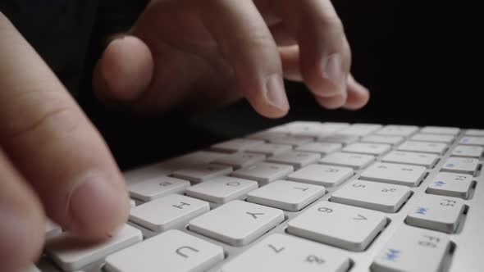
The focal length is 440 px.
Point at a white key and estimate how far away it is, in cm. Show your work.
Pixel: (338, 225)
Edges: (289, 223), (383, 227)
Span in the image = √((383 - 289)² + (227 - 223)²) = 94 px
Real span ≈ 1.6 cm
Distance from the camera = focal length × real span / span in the image = 440 × 1.6 / 94 = 7.5 cm
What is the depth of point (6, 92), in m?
0.07
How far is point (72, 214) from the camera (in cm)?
6.8
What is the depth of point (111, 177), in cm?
6.9
